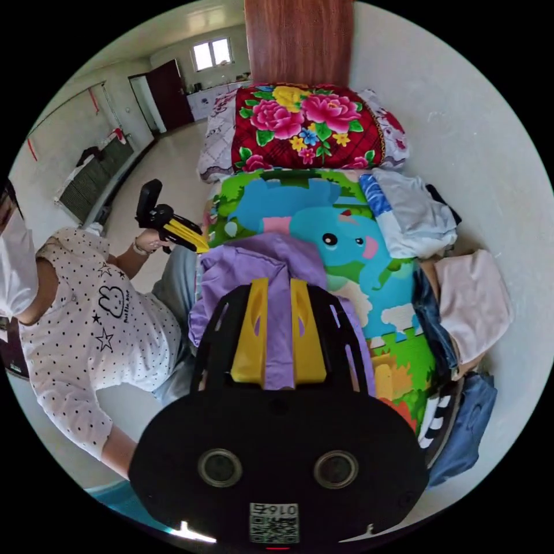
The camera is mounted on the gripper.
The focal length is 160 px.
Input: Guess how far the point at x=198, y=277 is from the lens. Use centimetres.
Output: 55.8 cm
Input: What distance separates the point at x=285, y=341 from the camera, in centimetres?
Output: 39.6 cm
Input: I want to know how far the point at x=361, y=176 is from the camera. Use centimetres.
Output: 59.6 cm
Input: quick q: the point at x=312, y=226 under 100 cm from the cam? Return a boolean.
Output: True
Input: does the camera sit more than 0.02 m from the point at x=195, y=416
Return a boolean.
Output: True
